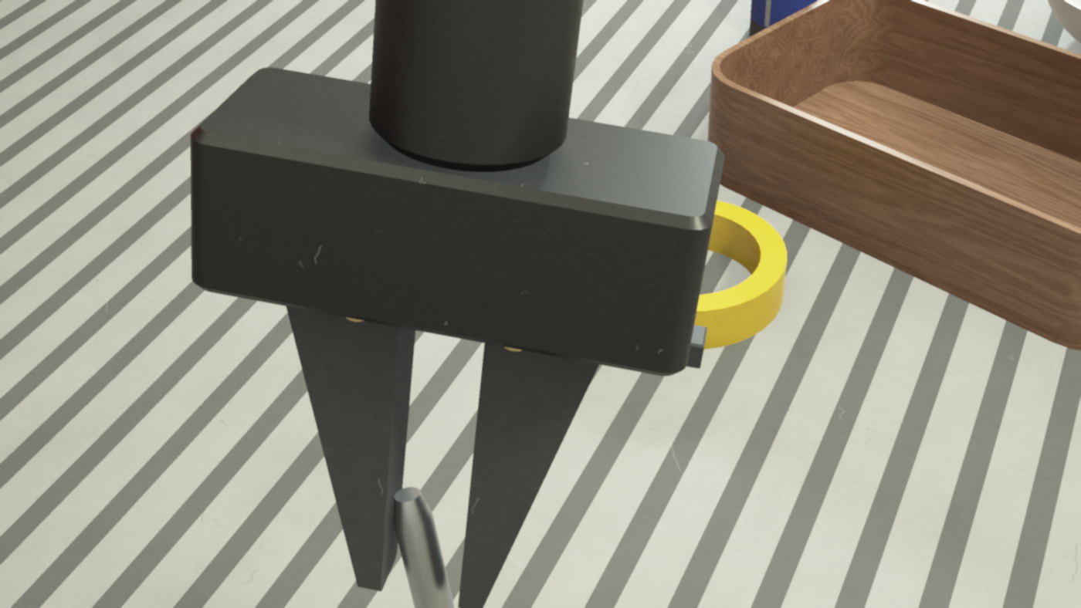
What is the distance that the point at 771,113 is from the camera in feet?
2.603

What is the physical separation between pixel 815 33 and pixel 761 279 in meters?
0.229

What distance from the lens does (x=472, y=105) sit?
0.280m

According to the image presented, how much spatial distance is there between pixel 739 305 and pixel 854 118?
234 millimetres

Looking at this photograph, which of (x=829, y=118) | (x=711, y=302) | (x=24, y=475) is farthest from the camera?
(x=829, y=118)

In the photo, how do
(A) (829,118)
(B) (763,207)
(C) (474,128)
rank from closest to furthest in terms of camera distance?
(C) (474,128) < (B) (763,207) < (A) (829,118)

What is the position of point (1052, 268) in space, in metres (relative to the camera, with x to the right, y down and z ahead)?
(0.244, -0.017, 0.706)

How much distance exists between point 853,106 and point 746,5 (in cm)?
16.0

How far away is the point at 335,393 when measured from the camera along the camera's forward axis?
1.085 feet

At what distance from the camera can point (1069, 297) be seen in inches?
27.84

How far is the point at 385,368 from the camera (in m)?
0.325

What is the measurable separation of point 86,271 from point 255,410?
159 millimetres

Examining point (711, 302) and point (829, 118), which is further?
point (829, 118)

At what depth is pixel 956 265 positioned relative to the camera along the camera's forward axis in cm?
74.8

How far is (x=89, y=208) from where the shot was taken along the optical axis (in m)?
0.843

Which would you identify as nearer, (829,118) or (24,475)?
(24,475)

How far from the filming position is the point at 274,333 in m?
0.746

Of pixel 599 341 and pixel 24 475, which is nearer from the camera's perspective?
pixel 599 341

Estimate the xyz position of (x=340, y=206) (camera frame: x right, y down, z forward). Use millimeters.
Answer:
(-40, -19, 294)

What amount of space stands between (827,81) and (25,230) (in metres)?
0.488

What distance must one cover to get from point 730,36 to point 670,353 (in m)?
0.732

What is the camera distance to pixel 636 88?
94.1 centimetres

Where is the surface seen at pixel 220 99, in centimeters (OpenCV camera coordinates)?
(-20.4, -13.0, 94.2)
